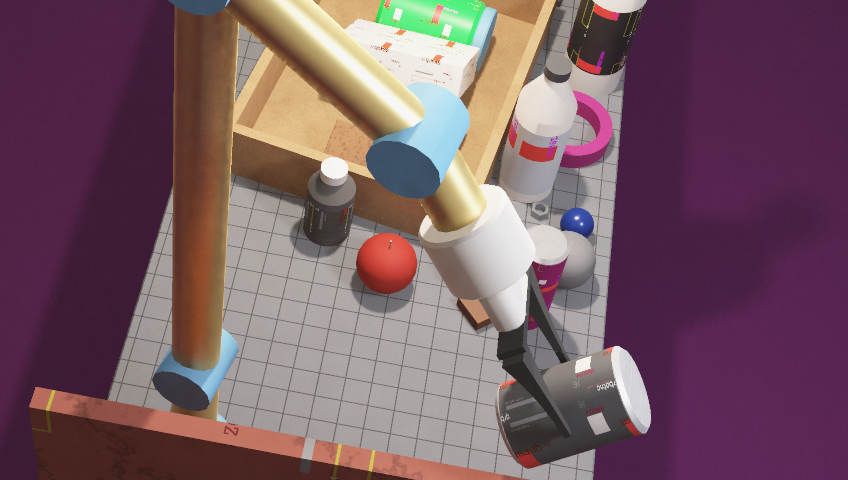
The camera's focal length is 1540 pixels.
Prompt: Compared with the point at (159, 66), is the can at (585, 403) farther from the camera? Reply YES or NO.
Response: NO

Prompt: what depth is the box at (418, 55) at
Response: 1.80 m

Prompt: how far away is the bottle at (538, 133) from the camera in this shot
Response: 1.73 m

Prompt: need distance the box at (418, 55) to the bottle at (538, 133)
Response: 0.18 m

